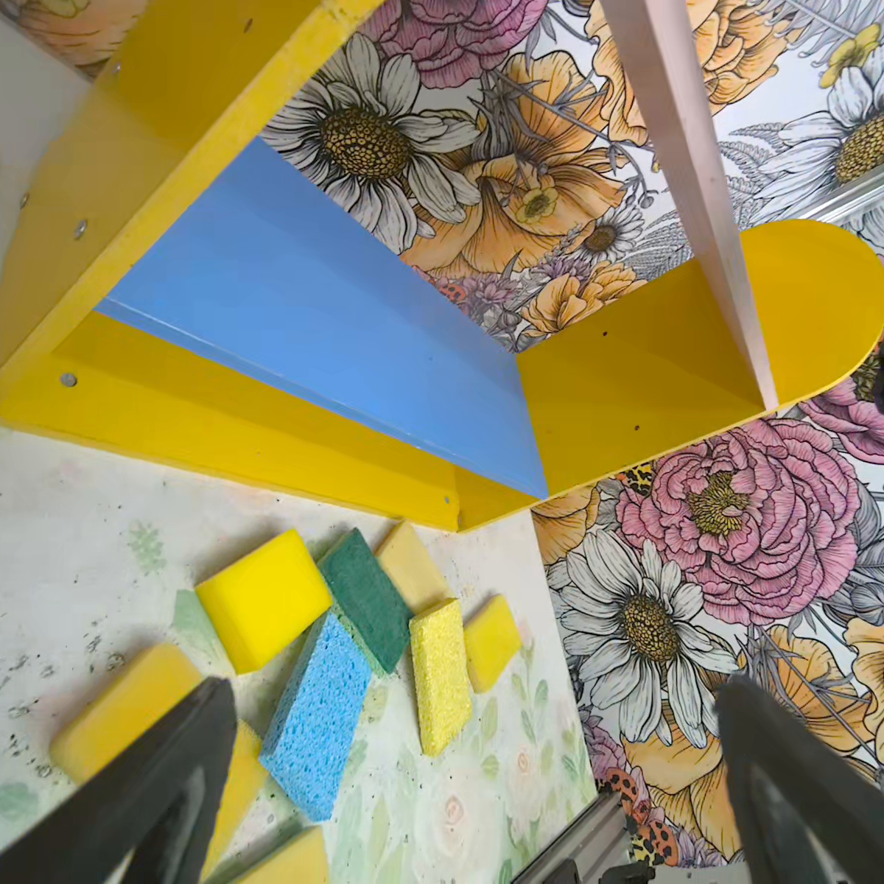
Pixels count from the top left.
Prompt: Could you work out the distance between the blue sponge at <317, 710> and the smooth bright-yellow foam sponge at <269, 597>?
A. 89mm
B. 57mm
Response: A

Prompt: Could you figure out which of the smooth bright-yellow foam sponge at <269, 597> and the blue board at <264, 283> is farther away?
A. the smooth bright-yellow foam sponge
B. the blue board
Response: A

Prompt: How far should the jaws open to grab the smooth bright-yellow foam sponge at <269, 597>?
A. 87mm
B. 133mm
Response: A

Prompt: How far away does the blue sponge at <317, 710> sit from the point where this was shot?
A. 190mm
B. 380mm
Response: B

